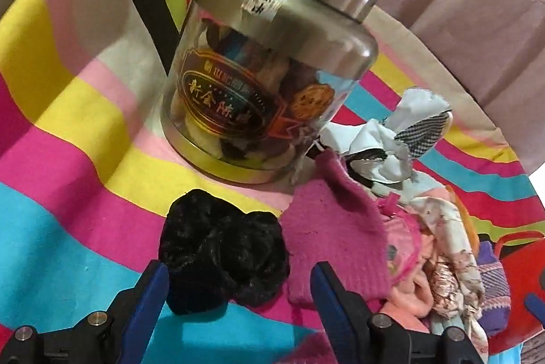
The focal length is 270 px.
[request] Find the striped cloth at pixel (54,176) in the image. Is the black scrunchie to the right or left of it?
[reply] right
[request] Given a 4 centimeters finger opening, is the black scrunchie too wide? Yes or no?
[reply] yes
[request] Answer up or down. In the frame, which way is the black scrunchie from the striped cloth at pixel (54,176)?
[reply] down
